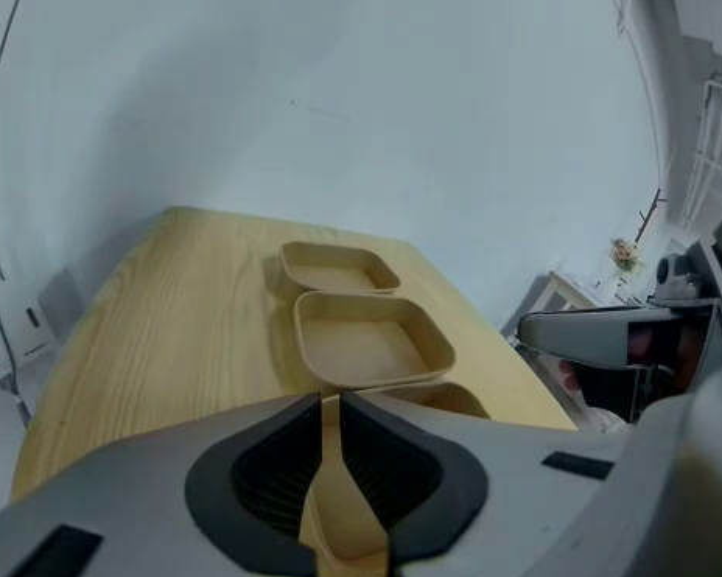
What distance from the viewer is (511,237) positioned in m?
0.806

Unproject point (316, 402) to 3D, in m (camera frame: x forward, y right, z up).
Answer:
(0.099, -0.019, -0.051)

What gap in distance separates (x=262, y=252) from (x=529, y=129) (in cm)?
82.3

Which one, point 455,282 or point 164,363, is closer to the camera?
point 164,363

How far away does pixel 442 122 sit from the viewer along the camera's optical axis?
1.532 feet

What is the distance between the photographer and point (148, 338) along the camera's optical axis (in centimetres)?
16.7

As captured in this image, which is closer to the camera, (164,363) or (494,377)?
(164,363)

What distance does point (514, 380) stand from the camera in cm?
32.2

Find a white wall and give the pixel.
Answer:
(305, 59)

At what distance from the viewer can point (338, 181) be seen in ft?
1.564

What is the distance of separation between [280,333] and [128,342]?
0.498 feet

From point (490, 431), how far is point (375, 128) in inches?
20.72

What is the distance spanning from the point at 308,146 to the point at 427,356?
427 millimetres

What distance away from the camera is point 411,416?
0.087 metres

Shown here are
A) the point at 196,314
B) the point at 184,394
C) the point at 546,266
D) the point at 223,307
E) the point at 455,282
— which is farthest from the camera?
the point at 546,266

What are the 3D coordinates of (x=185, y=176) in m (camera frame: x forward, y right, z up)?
(0.351, -0.335, 0.216)

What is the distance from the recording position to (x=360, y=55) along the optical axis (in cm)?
32.9

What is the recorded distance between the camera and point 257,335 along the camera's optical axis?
0.227 meters
